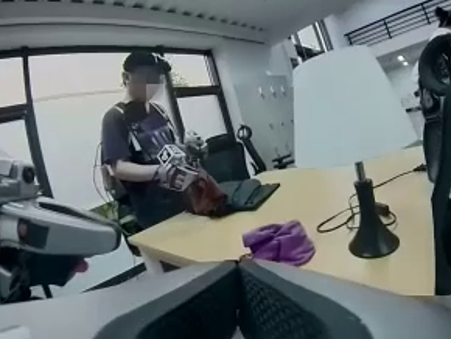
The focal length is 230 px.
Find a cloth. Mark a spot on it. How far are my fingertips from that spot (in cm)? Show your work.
Where the fingertips would meet: at (223, 256), depth ≈ 10.7 cm
Cloth: at (279, 240), depth ≈ 45.4 cm
Ahead = object depth - fingertip depth = 45.4 - 10.7 = 34.7 cm
Right of the fingertips ≈ 9.0 cm
Down from the fingertips ≈ 13.8 cm
Straight-line distance = √(ahead² + right² + down²) = √(34.7² + 9.0² + 13.8²) = 38.4 cm
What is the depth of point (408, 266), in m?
0.31
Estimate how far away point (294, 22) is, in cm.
389.8
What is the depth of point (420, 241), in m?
0.35
